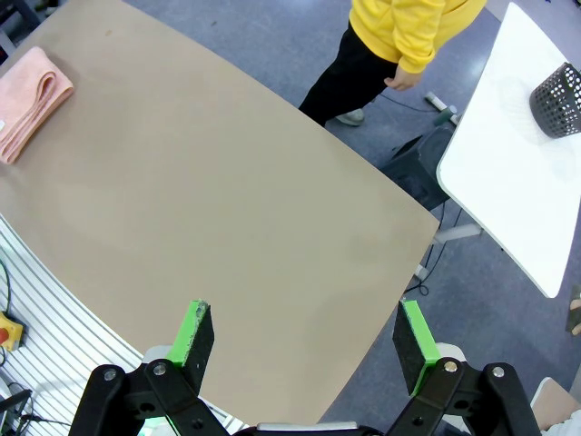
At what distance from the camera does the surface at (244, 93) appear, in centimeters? Maybe 68 centimeters.
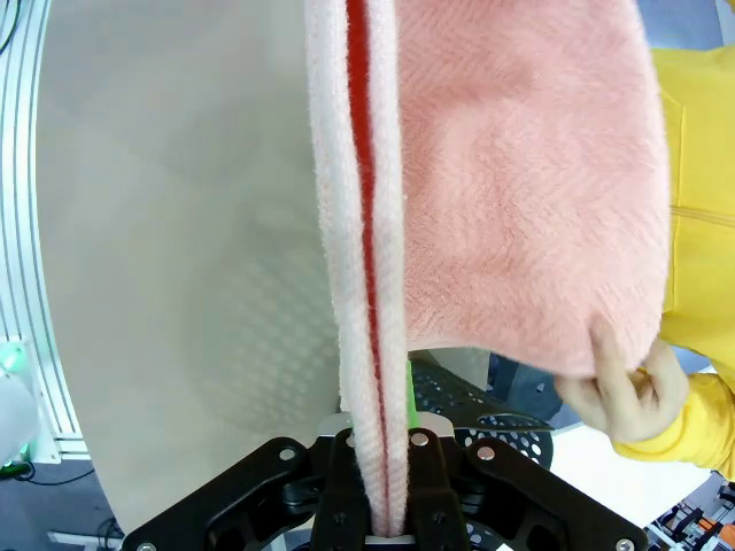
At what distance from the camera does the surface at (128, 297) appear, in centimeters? Maybe 44 centimeters.
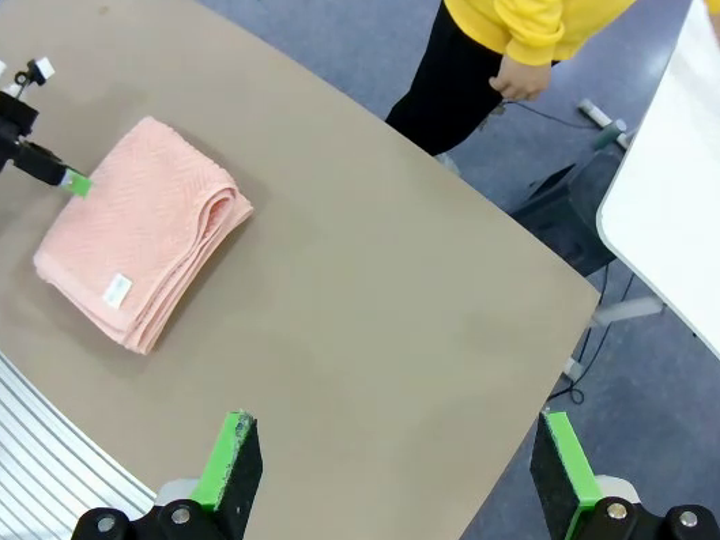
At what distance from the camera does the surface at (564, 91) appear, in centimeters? Maybe 186 centimeters.
